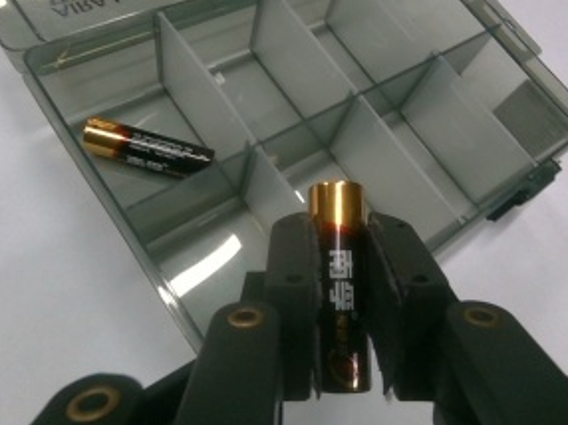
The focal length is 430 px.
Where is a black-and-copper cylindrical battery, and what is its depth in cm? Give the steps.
Position in the image: (336, 207)
Edges: (336, 181), (344, 392)
Size in pixels = √((344 − 336)² + (392 − 181)²) = 211 px
Physical size ≈ 4.5 cm
Distance from the camera = focal length × physical size ÷ size in pixels = 430 × 4.5 ÷ 211 = 9.2 cm
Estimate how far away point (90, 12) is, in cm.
17.7
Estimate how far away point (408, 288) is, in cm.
7.2
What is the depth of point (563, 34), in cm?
28.4
